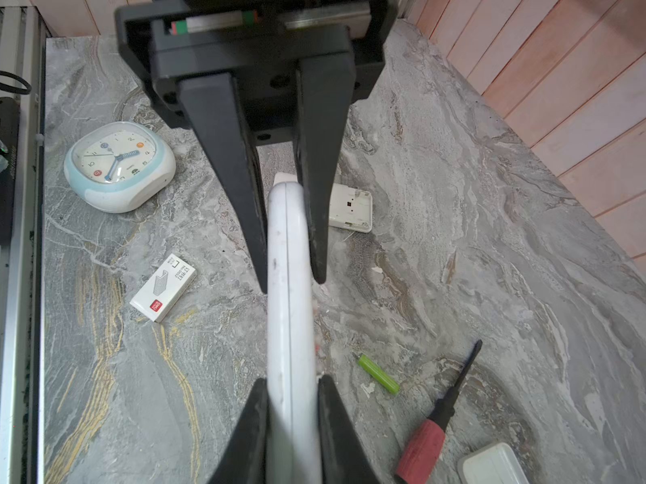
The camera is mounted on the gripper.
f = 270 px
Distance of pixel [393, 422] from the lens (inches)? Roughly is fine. 10 in.
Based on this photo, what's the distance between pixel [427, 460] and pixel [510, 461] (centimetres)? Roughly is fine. 9 cm.
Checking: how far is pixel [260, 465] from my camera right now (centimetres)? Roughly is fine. 7 cm.
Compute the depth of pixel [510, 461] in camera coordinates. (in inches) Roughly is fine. 10 in.
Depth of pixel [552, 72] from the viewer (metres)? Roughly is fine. 0.48 m.
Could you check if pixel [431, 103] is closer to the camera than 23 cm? No.
